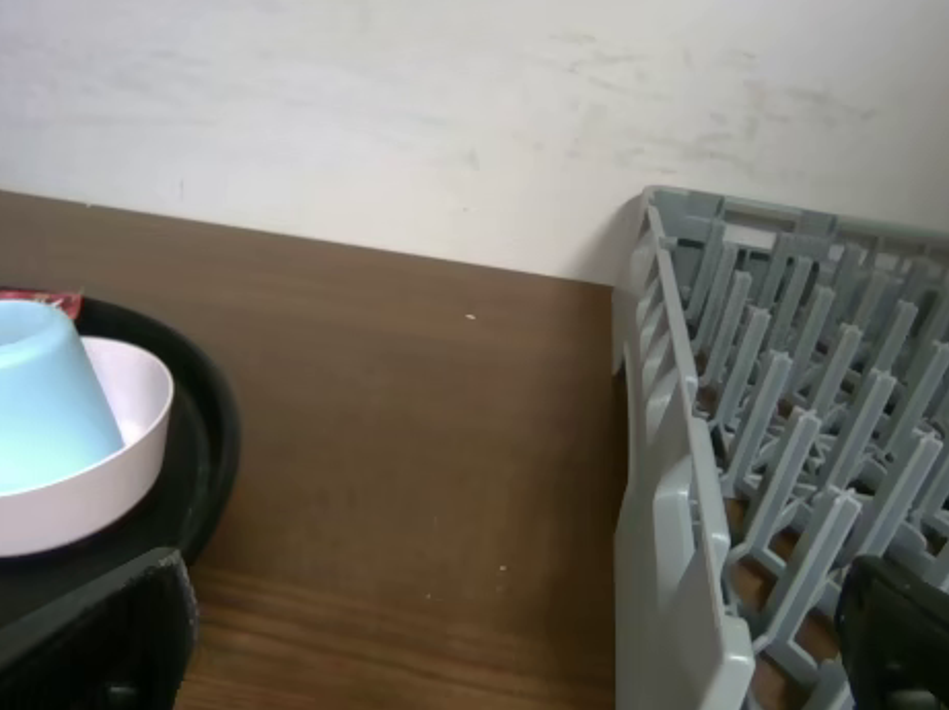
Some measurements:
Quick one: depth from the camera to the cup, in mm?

264

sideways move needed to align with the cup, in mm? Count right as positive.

-199

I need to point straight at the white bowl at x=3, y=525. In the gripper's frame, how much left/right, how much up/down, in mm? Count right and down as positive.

(-205, 109)

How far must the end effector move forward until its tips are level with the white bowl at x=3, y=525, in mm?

140

